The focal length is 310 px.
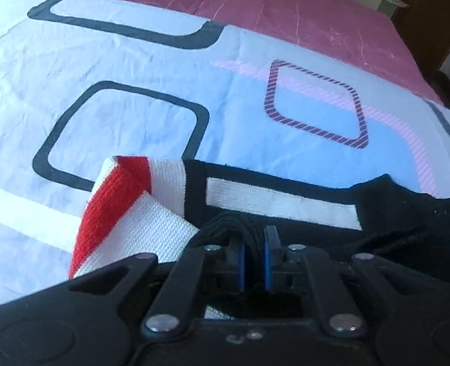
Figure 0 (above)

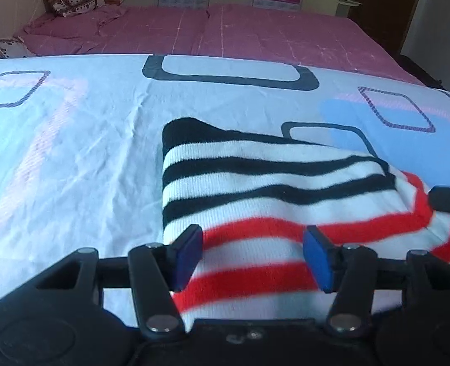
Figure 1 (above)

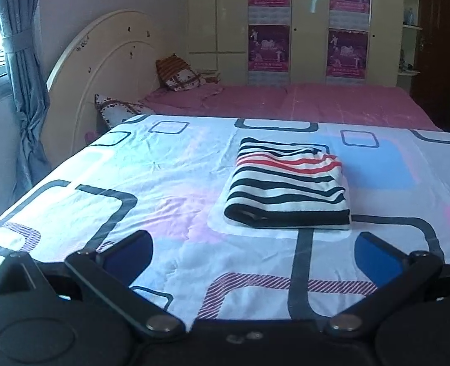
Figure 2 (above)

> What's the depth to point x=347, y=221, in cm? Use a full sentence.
Seen from the camera, point x=347, y=221 lies at a depth of 47.0 centimetres.
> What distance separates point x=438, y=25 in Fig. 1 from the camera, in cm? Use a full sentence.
Point x=438, y=25 in Fig. 1 sits 231.0 centimetres from the camera.
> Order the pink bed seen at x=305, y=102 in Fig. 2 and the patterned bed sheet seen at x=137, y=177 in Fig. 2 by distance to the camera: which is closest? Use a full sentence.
Looking at the pink bed seen at x=305, y=102 in Fig. 2 and the patterned bed sheet seen at x=137, y=177 in Fig. 2, the camera sits closer to the patterned bed sheet.
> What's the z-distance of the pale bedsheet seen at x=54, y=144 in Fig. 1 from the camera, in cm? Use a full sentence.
The camera sees the pale bedsheet seen at x=54, y=144 in Fig. 1 at a depth of 26.0 centimetres.
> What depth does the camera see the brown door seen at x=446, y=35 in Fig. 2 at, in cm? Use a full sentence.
Along the camera's viewing axis, the brown door seen at x=446, y=35 in Fig. 2 is 248.0 centimetres out.
